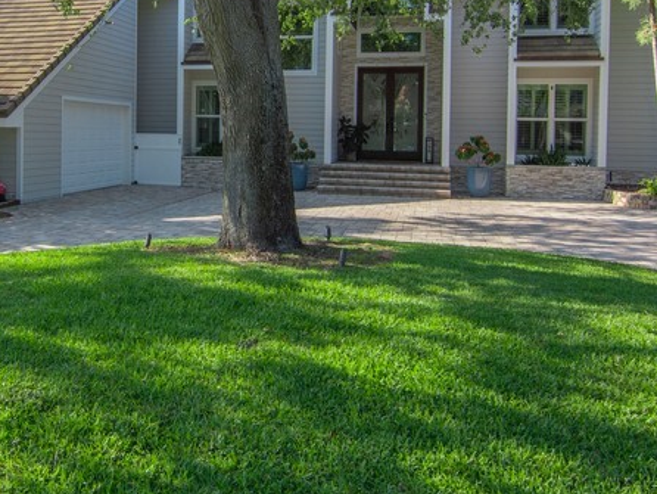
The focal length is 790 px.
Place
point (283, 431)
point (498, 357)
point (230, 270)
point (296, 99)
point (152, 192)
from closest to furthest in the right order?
1. point (283, 431)
2. point (498, 357)
3. point (230, 270)
4. point (152, 192)
5. point (296, 99)

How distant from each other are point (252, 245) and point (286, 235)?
37 centimetres

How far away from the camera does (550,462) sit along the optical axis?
3.56 m

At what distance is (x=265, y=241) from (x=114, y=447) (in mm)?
4623

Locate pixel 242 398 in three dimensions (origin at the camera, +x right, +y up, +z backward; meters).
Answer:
(-0.43, -0.71, -3.90)

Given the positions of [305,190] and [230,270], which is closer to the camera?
[230,270]

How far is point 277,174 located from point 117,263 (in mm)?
1786

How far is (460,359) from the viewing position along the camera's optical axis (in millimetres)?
4784

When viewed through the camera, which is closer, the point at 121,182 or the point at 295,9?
the point at 295,9

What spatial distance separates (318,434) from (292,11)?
37.9 ft

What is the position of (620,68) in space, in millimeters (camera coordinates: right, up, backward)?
(6598, 4203, -19373)

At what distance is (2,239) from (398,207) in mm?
7992

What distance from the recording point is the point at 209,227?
1145 centimetres

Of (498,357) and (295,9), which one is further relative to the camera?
(295,9)

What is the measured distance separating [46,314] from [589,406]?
3215mm

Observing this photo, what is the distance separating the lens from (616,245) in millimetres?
11432

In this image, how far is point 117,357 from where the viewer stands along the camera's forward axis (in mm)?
4333

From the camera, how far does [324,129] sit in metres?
19.4

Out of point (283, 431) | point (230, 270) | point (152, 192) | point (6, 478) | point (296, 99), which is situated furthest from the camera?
point (296, 99)

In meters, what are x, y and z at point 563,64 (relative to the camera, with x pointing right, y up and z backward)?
(5.14, 4.16, -18.55)

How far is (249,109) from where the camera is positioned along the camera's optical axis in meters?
7.49

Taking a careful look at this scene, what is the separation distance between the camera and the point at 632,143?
19.6 metres

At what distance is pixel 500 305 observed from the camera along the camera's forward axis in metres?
6.27
